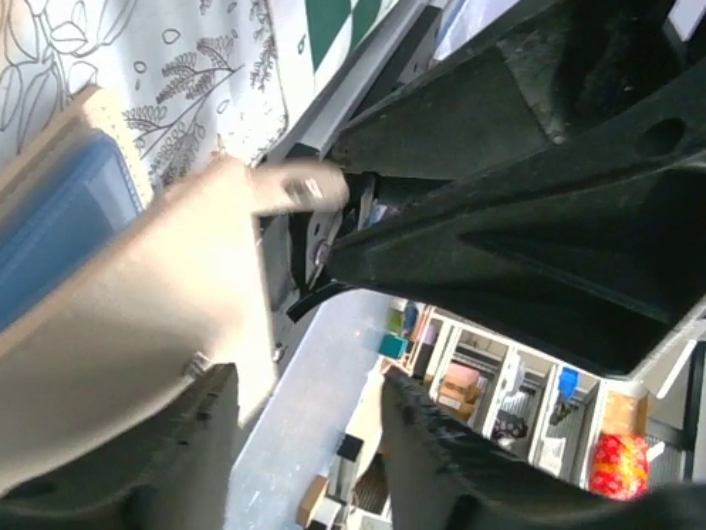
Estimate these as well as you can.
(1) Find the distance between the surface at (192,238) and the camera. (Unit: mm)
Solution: 117 millimeters
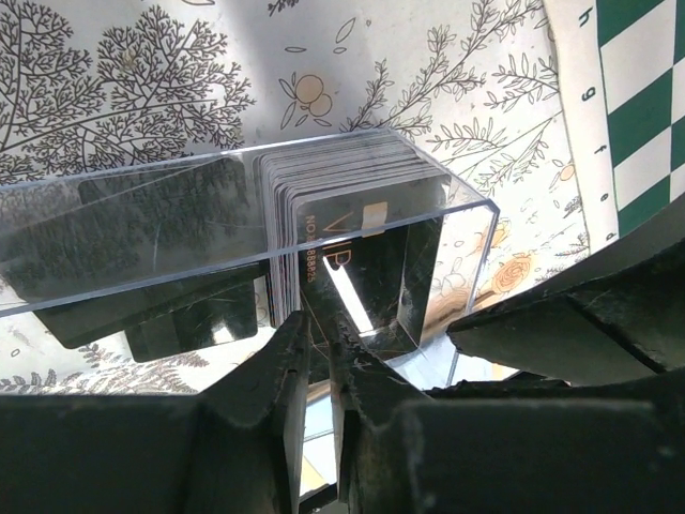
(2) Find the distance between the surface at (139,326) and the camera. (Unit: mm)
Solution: 183 millimeters
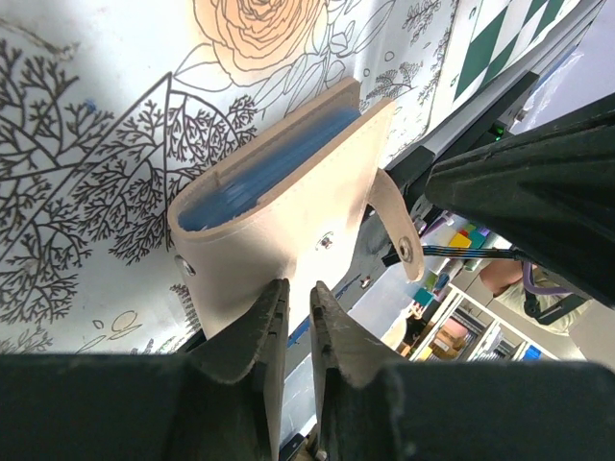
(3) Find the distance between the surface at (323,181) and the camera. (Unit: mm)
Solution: 120 millimeters
